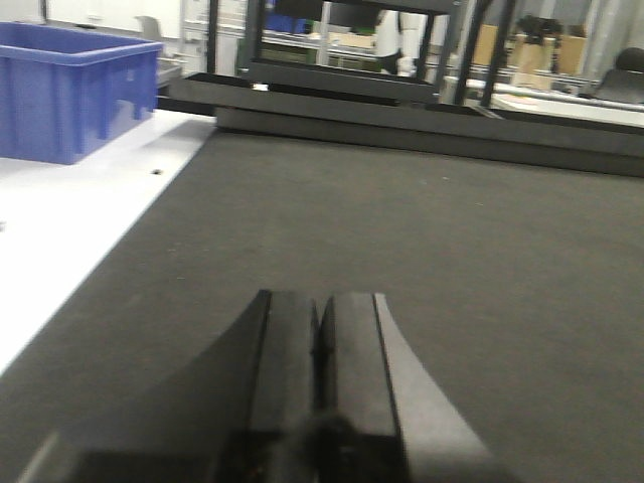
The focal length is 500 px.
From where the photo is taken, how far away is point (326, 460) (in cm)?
7.2

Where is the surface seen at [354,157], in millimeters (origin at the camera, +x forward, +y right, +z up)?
(918, 82, 115)

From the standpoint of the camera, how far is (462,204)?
74.5cm

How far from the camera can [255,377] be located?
8.1 centimetres

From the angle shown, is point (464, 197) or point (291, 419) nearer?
point (291, 419)

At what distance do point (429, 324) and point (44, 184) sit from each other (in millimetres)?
538

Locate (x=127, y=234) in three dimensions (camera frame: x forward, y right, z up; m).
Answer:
(0.531, -0.195, -0.017)

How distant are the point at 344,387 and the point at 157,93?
1.083 metres

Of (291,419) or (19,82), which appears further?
(19,82)

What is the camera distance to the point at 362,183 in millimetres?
775

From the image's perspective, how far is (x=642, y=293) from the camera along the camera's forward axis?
1.720 ft

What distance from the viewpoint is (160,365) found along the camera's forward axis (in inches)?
13.18

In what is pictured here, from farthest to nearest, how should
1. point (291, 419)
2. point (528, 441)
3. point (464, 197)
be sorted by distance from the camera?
point (464, 197), point (528, 441), point (291, 419)

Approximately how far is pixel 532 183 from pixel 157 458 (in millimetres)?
957

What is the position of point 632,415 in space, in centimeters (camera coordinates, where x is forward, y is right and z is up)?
(33.4, 21.6, -13.2)

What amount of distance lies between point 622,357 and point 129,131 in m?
0.815

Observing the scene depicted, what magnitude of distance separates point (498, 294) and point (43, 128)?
0.651m

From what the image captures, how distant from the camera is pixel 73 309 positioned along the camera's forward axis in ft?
1.267

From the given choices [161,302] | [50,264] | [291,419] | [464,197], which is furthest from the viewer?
[464,197]

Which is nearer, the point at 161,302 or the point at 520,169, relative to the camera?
the point at 161,302

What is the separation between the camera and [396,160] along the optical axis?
931 millimetres

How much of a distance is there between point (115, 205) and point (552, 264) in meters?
0.531

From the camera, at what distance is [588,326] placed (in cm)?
45.2
